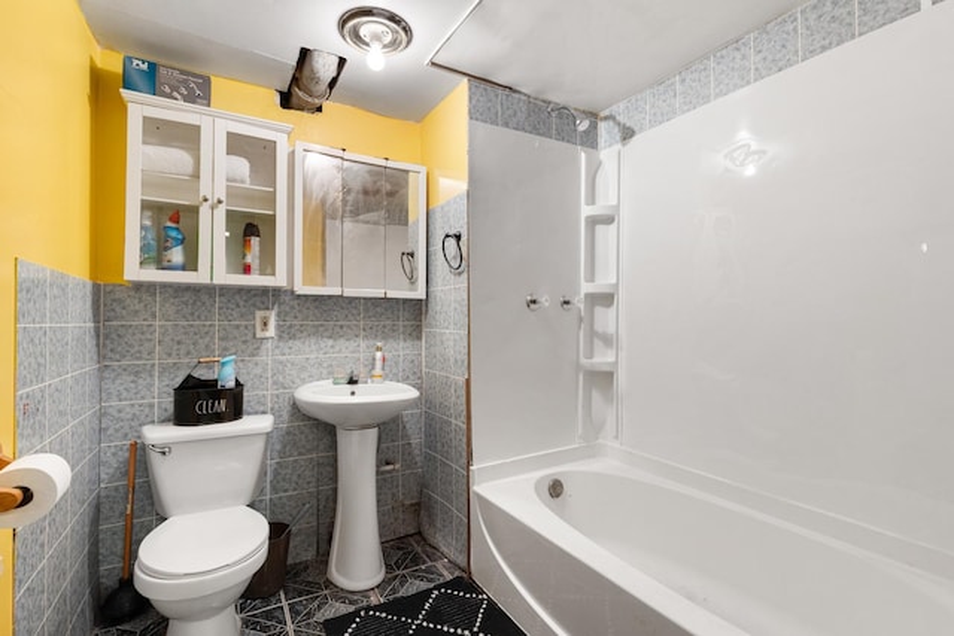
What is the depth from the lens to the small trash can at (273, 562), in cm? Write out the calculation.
Edge pixels: (287, 523), (260, 599)
Physical span across the view: about 34.1 cm
Span in the image = sqrt((287 - 260)^2 + (599 - 523)^2) = 81 px
Focal length: about 450 px
Depth = focal length * physical span / span in the image = 450 * 34.1 / 81 = 189.4 cm
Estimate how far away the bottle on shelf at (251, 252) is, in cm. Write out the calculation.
Edge pixels: (252, 222), (251, 275)
Physical span across the view: about 22.8 cm
Span in the image = sqrt((252 - 251)^2 + (275 - 222)^2) = 53 px
Depth = focal length * physical span / span in the image = 450 * 22.8 / 53 = 193.6 cm
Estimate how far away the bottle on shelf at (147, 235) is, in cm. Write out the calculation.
Edge pixels: (148, 210), (148, 269)
Physical span across the view: about 22.8 cm
Span in the image = 269 - 210 = 59 px
Depth = focal length * physical span / span in the image = 450 * 22.8 / 59 = 173.9 cm
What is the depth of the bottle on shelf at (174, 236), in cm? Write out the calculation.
Edge pixels: (174, 210), (174, 270)
Physical span across the view: about 23.8 cm
Span in the image = 270 - 210 = 60 px
Depth = focal length * physical span / span in the image = 450 * 23.8 / 60 = 178.5 cm
